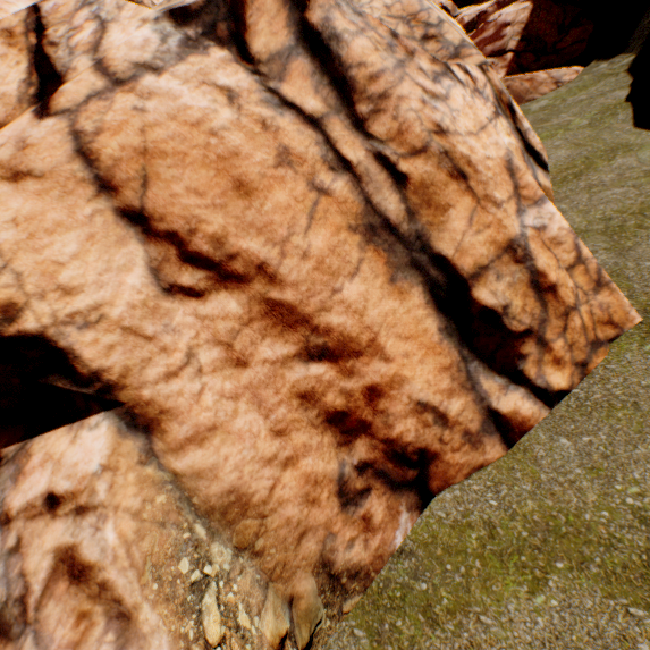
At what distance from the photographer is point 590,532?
449 cm

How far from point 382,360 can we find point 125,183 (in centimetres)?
380

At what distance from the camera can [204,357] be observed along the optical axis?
4.12 meters

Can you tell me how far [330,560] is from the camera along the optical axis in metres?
4.53

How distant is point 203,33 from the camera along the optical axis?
4.87 meters

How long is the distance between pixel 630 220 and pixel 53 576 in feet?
36.8

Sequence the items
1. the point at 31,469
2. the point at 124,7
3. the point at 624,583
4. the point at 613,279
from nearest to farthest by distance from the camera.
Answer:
the point at 31,469 < the point at 624,583 < the point at 124,7 < the point at 613,279

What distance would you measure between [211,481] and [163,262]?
8.28 feet

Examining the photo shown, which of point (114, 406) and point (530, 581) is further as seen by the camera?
point (530, 581)

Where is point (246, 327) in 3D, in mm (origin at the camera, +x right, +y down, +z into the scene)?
(-965, 31, 4417)

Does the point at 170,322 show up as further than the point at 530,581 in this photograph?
No

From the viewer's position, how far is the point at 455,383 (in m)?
5.30

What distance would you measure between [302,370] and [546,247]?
459 cm

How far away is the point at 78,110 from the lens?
413cm

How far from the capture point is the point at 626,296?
6.80 metres

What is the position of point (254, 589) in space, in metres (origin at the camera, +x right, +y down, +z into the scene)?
(-0.78, 2.90, 3.93)

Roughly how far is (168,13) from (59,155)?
258 centimetres

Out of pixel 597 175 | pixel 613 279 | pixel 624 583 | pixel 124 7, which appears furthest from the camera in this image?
pixel 597 175

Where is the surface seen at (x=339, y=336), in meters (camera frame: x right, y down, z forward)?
(0.19, 0.15, 4.79)

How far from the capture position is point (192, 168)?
432 cm

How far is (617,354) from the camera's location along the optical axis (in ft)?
20.0

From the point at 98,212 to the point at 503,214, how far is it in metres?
5.59
